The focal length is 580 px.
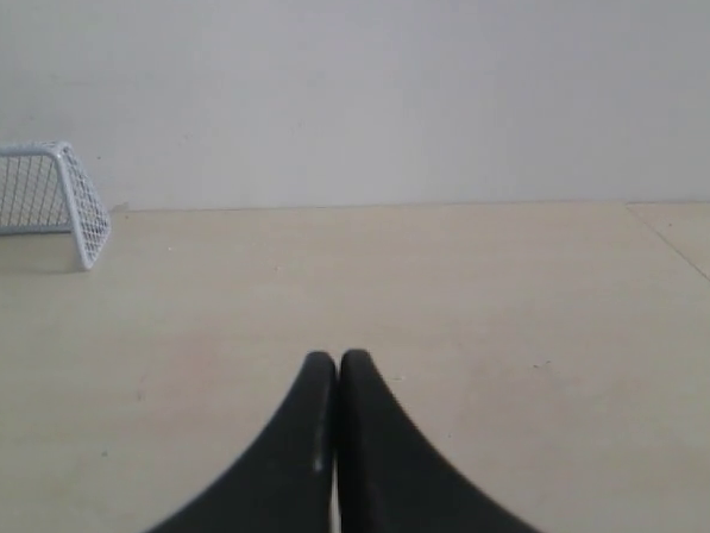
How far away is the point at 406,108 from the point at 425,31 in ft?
0.269

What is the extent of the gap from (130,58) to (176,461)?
0.414 metres

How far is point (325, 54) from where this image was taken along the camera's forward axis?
59.4 centimetres

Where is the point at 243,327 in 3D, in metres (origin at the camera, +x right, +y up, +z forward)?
(-0.094, -0.051, 0.493)

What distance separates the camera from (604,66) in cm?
61.4

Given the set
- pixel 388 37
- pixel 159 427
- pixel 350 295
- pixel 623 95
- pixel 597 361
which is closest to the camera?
pixel 159 427

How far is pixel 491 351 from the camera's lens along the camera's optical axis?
46.5 centimetres

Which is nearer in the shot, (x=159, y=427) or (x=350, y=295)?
(x=159, y=427)

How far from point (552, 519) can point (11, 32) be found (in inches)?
24.81

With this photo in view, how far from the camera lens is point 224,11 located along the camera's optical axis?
0.567 m

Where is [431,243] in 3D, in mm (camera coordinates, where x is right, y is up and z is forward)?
(80, 25, 617)

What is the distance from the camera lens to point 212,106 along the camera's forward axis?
622 millimetres

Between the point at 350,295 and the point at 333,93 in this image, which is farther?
the point at 333,93

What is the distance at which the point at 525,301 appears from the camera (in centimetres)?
52.4

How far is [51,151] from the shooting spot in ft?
1.667

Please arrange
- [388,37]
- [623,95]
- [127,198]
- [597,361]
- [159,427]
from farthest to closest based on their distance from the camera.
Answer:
1. [127,198]
2. [623,95]
3. [388,37]
4. [597,361]
5. [159,427]

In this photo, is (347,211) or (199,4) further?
(347,211)

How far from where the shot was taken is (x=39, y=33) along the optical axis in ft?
1.878

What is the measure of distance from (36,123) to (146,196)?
0.136m

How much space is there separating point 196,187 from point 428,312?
1.066 ft

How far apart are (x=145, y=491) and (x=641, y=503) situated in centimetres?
28.8

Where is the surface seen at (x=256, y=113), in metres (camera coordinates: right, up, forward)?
(-0.107, 0.166, 0.628)

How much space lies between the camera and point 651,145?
669 mm
